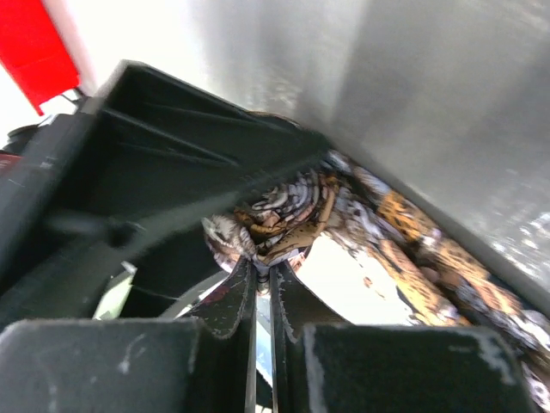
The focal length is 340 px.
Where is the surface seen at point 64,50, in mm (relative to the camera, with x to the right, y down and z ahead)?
(-276, -208, 435)

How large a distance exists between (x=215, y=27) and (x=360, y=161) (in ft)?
0.304

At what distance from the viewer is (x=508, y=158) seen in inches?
3.40

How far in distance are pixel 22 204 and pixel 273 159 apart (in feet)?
0.250

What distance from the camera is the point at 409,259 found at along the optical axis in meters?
0.135

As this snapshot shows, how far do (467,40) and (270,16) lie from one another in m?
0.072

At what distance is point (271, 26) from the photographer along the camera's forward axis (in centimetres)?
12.6

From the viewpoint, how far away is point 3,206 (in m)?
0.088

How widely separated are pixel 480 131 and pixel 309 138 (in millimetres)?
58

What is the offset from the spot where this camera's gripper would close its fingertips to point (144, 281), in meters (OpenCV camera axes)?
(-0.058, 0.014, 0.010)

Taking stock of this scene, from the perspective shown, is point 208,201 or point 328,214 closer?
point 208,201

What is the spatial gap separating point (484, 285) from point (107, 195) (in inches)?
5.01

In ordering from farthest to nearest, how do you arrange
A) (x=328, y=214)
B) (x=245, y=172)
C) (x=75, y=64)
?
(x=75, y=64), (x=328, y=214), (x=245, y=172)

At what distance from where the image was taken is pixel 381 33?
94 millimetres

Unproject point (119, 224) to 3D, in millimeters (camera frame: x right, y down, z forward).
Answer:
(-45, 4, 96)

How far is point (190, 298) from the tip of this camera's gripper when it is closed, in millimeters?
45

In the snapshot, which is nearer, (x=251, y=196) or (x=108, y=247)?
(x=108, y=247)

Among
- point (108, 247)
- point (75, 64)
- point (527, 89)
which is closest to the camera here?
point (527, 89)

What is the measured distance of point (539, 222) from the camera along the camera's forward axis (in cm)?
8.9

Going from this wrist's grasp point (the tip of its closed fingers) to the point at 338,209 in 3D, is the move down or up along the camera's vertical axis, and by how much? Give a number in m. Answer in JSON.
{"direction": "up", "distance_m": 0.020}

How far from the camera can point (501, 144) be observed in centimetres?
8.6

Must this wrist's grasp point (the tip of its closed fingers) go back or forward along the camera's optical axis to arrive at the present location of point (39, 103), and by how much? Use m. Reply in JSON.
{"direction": "forward", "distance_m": 0.298}

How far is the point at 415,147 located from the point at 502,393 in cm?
8.8

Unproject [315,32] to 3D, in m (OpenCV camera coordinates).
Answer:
(0.014, -0.059, 0.111)

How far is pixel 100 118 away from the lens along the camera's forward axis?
10.9 centimetres

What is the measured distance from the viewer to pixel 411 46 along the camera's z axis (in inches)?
3.52

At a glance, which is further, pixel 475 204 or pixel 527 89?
pixel 475 204
